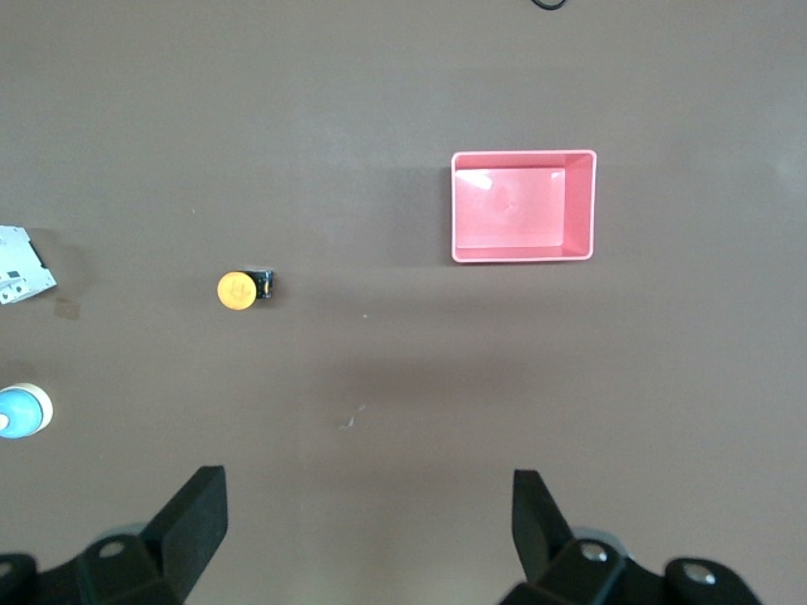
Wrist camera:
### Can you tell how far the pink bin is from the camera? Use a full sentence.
Looking through the camera, the pink bin is about 22.0 inches away.

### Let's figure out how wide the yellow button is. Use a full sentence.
From the image, the width of the yellow button is estimated at 1.6 inches.

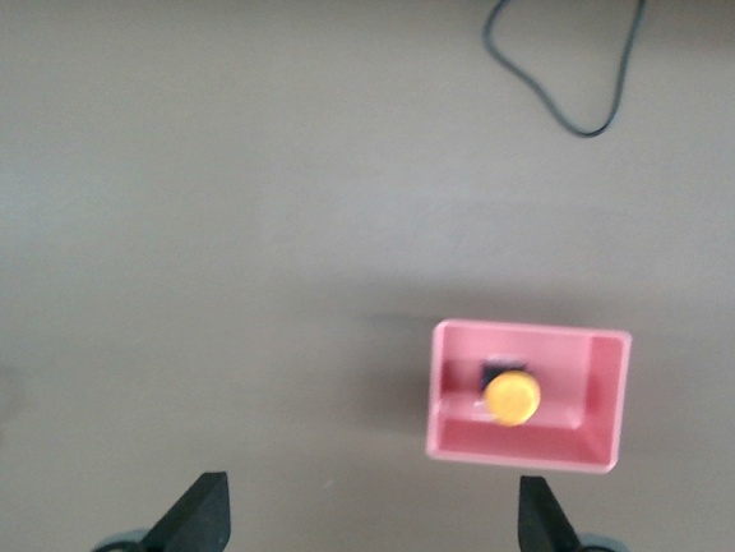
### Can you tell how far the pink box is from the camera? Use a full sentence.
Looking through the camera, the pink box is about 17.4 inches away.

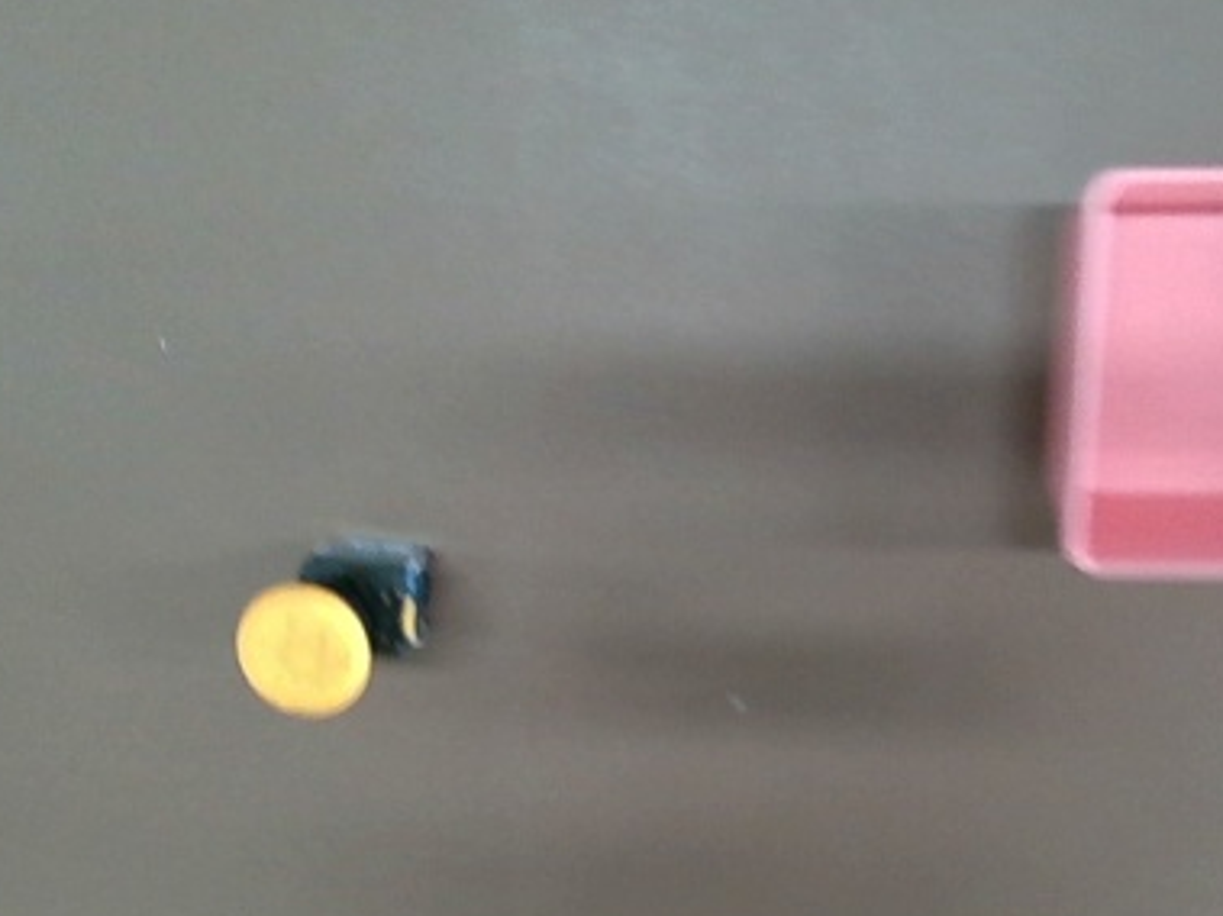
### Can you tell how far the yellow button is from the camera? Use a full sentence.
Looking through the camera, the yellow button is about 14.3 inches away.

